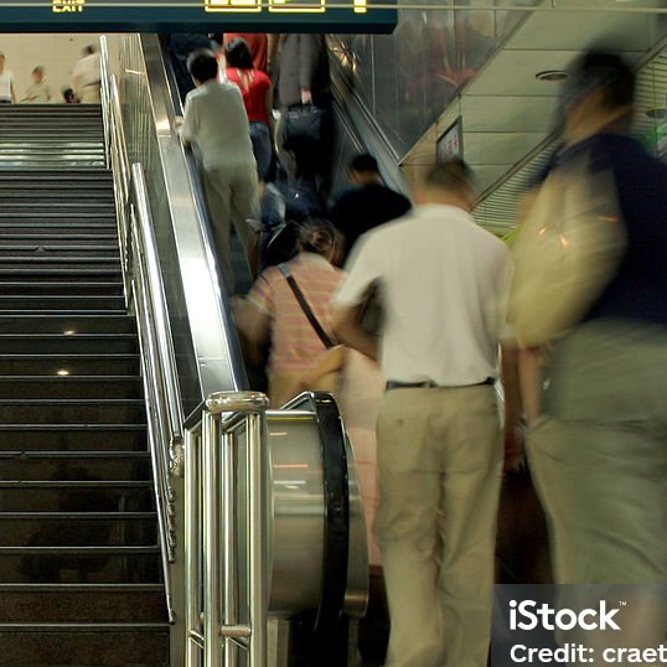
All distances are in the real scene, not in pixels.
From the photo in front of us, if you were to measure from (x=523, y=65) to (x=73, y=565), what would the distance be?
6224mm

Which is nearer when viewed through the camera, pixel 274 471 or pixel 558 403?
pixel 558 403

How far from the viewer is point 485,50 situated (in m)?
11.5

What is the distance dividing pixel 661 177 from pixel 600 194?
159 mm

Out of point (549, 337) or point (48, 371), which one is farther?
point (48, 371)

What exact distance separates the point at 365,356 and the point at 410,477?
0.74 metres

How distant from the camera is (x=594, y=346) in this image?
367cm

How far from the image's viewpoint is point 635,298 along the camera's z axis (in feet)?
12.0

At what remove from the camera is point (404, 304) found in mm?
4501

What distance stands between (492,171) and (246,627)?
34.6 ft

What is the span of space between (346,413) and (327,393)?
492mm

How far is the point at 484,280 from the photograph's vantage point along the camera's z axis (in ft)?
15.0

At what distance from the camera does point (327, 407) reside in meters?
5.09

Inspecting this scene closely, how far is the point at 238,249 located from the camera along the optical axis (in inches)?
397

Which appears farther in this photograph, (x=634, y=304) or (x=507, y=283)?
(x=507, y=283)

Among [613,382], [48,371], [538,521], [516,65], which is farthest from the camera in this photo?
[516,65]

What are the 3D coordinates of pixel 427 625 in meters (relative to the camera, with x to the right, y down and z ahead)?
(0.27, 0.83, 4.31)

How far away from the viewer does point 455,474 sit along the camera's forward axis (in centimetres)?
442

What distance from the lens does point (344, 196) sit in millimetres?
6772

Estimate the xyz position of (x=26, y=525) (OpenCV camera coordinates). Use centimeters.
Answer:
(-148, 92, 735)

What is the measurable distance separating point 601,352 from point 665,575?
55 cm

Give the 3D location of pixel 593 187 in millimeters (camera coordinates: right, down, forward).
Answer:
(638, -357, 3761)

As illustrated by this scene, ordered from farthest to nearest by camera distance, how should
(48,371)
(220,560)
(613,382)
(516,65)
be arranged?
(516,65) > (48,371) > (220,560) > (613,382)
